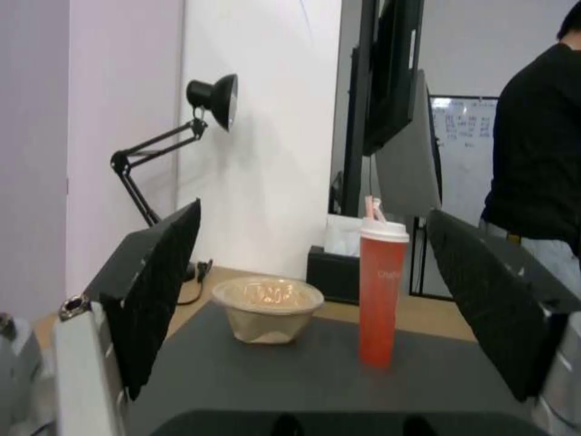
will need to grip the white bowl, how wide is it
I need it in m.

0.159 metres.

